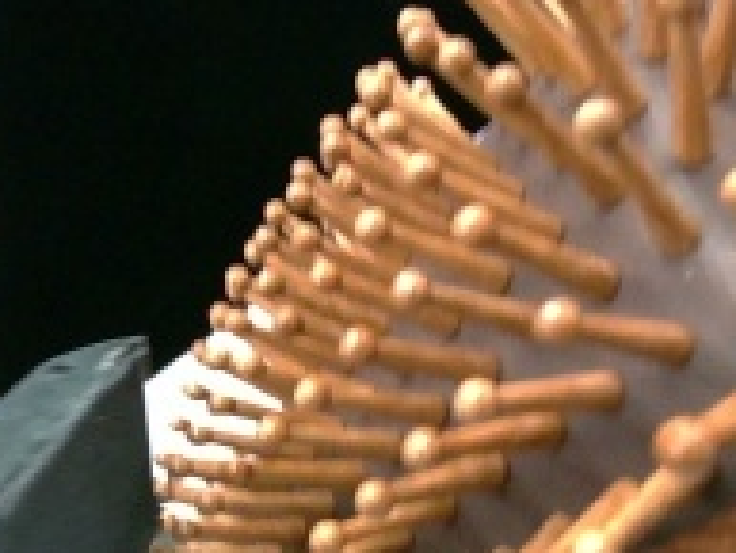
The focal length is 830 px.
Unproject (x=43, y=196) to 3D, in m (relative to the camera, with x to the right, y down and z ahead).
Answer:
(-0.496, -0.121, 1.290)

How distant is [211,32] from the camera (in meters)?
1.36

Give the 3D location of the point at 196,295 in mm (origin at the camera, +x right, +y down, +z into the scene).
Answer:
(-295, 35, 1442)

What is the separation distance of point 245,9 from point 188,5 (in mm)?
97

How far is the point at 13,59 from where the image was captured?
1.22 metres

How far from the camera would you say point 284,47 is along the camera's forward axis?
1427 millimetres

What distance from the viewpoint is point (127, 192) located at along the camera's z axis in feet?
4.42

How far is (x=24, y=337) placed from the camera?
1334 mm

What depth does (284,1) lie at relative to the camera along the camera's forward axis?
4.636ft

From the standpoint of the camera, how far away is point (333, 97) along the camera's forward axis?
149.1cm

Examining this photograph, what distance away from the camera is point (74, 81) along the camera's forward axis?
4.165 feet

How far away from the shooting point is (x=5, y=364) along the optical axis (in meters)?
1.34

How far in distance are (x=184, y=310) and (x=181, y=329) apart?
3.4 cm

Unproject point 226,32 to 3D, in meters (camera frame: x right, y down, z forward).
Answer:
(-0.227, -0.392, 1.372)
